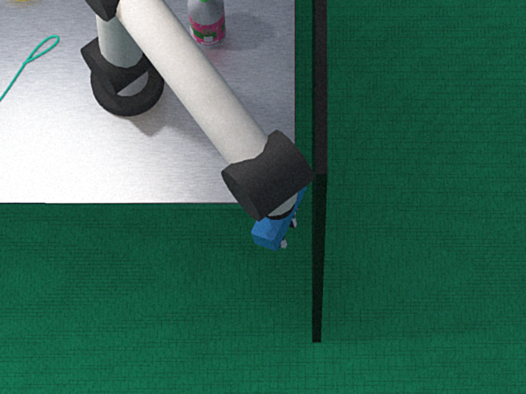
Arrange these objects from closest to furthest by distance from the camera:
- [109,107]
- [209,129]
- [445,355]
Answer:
[209,129] → [109,107] → [445,355]

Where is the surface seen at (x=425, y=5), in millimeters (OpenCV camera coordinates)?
(380, -449, 5183)

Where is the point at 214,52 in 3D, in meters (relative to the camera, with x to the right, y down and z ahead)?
(-0.090, -0.272, 4.157)

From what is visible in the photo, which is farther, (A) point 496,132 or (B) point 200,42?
(A) point 496,132

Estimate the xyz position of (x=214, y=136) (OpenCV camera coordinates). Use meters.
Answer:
(-0.078, -0.098, 3.590)

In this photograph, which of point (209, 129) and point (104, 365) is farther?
point (104, 365)

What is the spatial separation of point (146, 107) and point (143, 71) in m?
0.12

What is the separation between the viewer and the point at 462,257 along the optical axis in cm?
497.7

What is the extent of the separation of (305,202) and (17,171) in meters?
1.09

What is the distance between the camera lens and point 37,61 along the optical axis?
163.60 inches

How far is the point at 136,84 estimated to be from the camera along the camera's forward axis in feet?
13.30

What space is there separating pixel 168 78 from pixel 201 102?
0.07 meters

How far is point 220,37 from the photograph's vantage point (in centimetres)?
413.6

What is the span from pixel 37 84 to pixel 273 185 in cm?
75.4

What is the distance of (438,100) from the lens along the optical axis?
16.743 feet

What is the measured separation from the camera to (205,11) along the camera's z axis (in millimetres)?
4024

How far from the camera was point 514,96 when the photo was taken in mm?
5104

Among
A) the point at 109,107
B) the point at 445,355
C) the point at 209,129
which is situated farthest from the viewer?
the point at 445,355

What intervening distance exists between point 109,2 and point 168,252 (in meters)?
1.47

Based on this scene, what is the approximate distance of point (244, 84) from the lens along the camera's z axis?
162.78 inches

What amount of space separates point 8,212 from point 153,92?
1032 millimetres

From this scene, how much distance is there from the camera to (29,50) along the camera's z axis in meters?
4.16

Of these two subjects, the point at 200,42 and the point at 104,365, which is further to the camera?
the point at 104,365
